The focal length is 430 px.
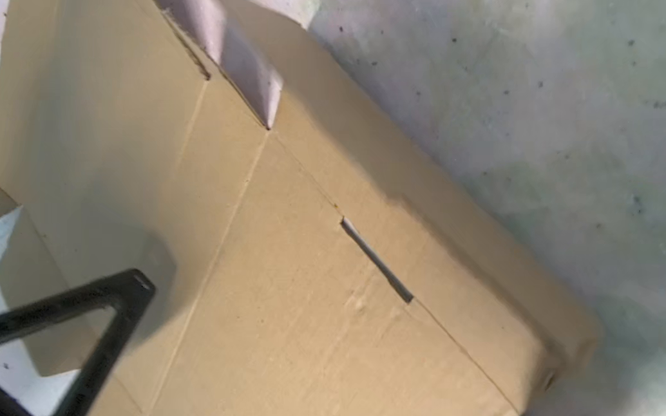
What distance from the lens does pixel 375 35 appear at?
0.151m

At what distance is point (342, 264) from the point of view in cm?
17.4

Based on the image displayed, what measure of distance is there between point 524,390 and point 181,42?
20.0 centimetres

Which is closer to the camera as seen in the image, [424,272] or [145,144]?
[424,272]

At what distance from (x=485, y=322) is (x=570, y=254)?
1.44 inches

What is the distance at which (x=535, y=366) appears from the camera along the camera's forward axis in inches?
4.97

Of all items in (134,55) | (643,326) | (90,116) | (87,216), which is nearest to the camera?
(643,326)

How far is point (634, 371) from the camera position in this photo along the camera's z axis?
10.7 cm

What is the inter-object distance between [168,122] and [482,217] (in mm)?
169

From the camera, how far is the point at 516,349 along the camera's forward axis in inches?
5.11

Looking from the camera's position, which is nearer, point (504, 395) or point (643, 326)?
point (643, 326)

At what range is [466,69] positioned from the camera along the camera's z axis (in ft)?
0.425

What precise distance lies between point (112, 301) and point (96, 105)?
0.113m

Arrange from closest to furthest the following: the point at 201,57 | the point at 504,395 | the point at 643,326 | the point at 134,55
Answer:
the point at 643,326 < the point at 504,395 < the point at 201,57 < the point at 134,55

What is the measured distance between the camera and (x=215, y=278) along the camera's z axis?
0.757 ft

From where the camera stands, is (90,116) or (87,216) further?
(87,216)

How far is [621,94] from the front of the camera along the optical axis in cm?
10.0

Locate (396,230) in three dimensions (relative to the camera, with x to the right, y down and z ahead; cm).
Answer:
(2.4, 0.8, 15.5)

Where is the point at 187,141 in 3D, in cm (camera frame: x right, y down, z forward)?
(-6.4, -3.0, 22.9)

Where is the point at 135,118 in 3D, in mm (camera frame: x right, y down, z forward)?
(-97, -44, 257)

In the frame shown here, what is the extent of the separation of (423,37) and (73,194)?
0.258 m

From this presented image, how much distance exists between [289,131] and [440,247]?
0.078m

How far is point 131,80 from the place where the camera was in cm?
25.4
